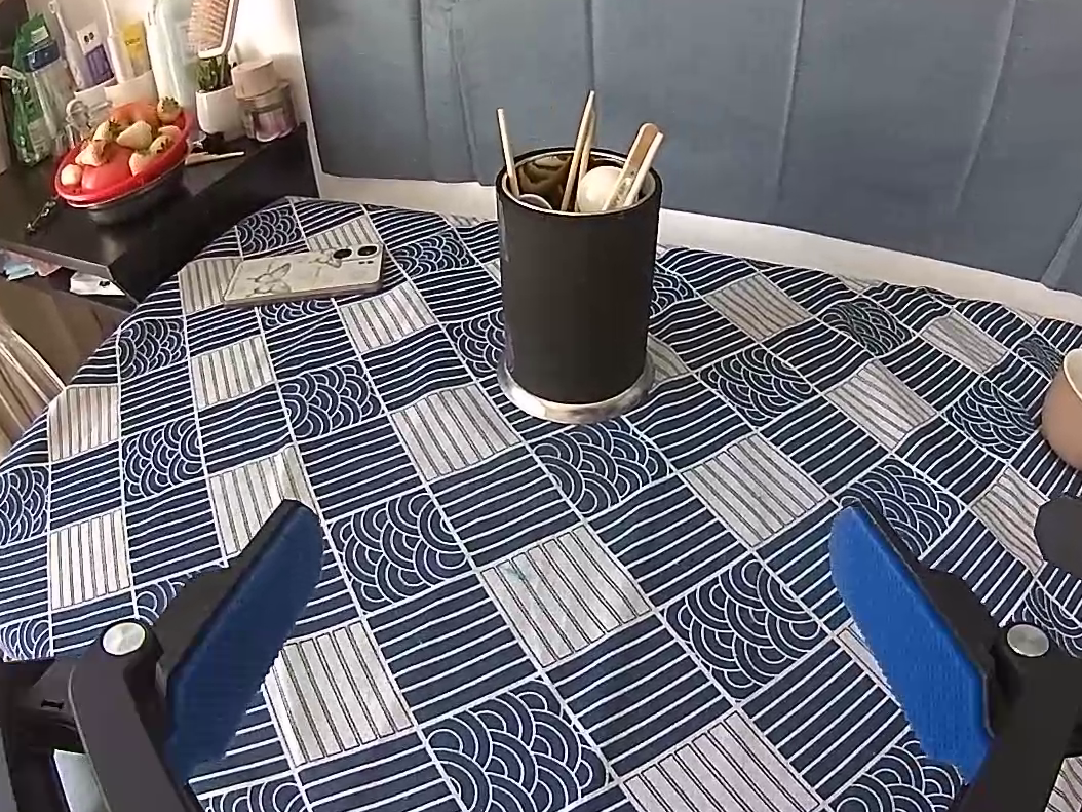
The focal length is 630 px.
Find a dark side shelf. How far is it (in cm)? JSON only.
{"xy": [150, 226], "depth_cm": 55.7}
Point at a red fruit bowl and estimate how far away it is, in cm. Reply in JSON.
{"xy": [121, 164], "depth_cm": 52.3}
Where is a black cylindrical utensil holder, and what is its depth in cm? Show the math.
Pixel: (578, 290)
Edges: (503, 295), (651, 297)
Size in the image = √((651 − 503)² + (297 − 295)²) = 148 px
Physical size ≈ 9.8 cm
Depth = focal length × physical size ÷ size in the image = 630 × 9.8 ÷ 148 = 41.7 cm
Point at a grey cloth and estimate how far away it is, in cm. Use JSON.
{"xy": [781, 21], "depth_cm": 52.3}
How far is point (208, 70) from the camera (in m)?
0.681
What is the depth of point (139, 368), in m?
0.480
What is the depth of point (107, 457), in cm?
39.5
